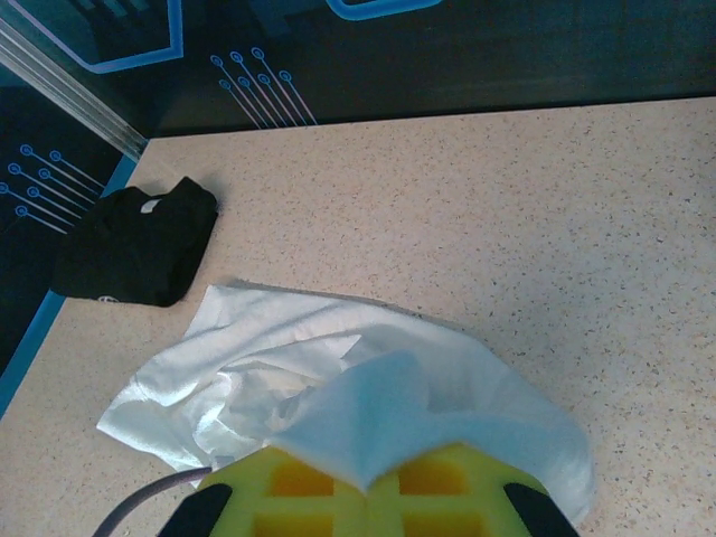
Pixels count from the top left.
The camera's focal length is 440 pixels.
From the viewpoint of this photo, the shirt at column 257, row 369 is 0.471 m away.
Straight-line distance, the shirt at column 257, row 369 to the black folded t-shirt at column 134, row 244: 0.289 m.
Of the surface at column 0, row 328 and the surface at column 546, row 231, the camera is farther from the surface at column 0, row 328.
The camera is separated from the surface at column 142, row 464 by 0.507 m.
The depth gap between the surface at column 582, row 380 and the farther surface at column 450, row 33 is 0.081 m.
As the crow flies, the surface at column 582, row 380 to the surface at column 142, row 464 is 0.482 m.
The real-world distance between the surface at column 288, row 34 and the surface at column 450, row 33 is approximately 0.190 m.
